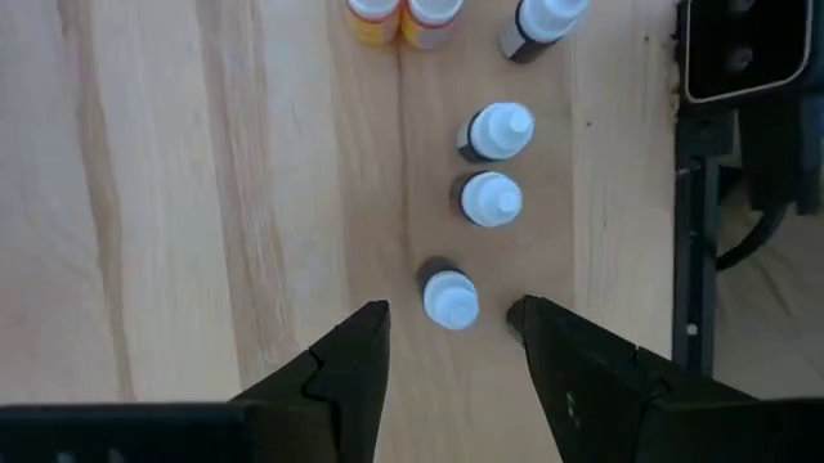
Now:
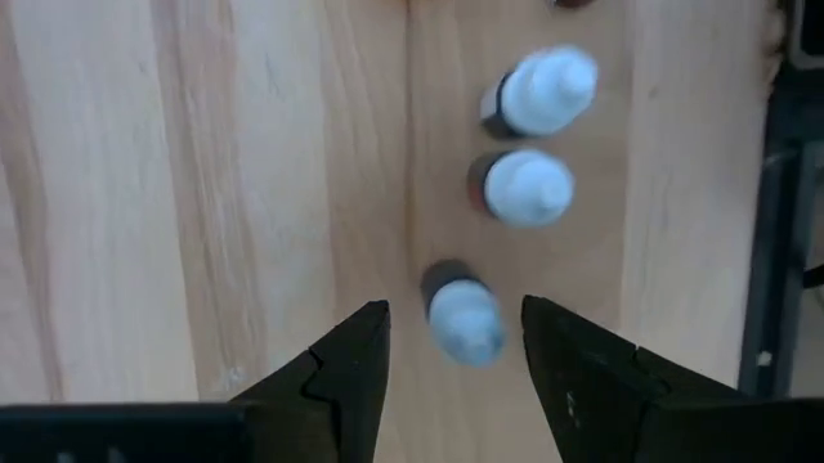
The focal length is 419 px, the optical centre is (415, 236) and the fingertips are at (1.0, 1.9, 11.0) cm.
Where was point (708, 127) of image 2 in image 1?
[632, 148]
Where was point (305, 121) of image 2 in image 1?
[323, 158]
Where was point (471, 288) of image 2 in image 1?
[454, 276]
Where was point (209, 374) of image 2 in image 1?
[248, 358]
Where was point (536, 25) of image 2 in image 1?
[495, 77]
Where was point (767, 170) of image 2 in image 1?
[680, 179]
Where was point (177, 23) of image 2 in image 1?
[224, 87]
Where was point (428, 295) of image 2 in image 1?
[422, 284]
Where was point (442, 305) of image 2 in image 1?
[432, 290]
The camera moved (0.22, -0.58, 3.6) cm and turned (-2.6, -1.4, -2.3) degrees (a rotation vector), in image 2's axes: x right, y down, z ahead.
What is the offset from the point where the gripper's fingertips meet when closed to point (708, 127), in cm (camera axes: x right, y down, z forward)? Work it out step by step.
Match in image 1: (632, 148)
Lens distortion: small
Without the rotation = (632, 148) rotated by (2.6, 1.4, 2.3) degrees = (651, 136)
Shift in x = 651 − 708 = -57 px
Pixels from centre = 651 − 415 = 236 px
Depth = (focal length × move right − pixels from centre × move ahead) / shift = (419 × 0.22 − 236 × 3.6) / (-57) = (92.18 − 849.6) / (-57) = -757.42 / (-57) = 13.3 cm
Right of the camera = (x − centre x) × depth / focal length = (708 − 415) × 13.3 / 419 = 9.3 cm
Down from the camera = (y − centre y) × depth / focal length = (127 − 236) × 13.3 / 419 = -3.5 cm
Offset = (right, down, depth) − fingertips = (9.3, -3.5, 13.3) − (1.0, 1.9, 11.0) = (8.3, -5.4, 2.3) cm
Would the fingertips close on that exact spot? no
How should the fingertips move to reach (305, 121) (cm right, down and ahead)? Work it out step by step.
Match in image 1: (323, 158)
Lens distortion: small
Without the rotation = (323, 158) rotated by (2.6, 1.4, 2.3) degrees = (336, 135)
Shift in x = 336 − 305 = 31 px
Pixels from centre = 336 − 415 = -79 px
Depth = (focal length × move right − pixels from centre × move ahead) / shift = (419 × 0.22 − (-79) × 3.6) / 31 = (92.18 − (-284.4)) / 31 = 376.58 / 31 = 12.1 cm
Right of the camera = (x − centre x) × depth / focal length = (305 − 415) × 12.1 / 419 = -3.2 cm
Down from the camera = (y − centre y) × depth / focal length = (121 − 236) × 12.1 / 419 = -3.3 cm
Offset = (right, down, depth) − fingertips = (-3.2, -3.3, 12.1) − (1.0, 1.9, 11.0) = (-4.2, -5.2, 1.1) cm
Would the fingertips close on that exact spot? no
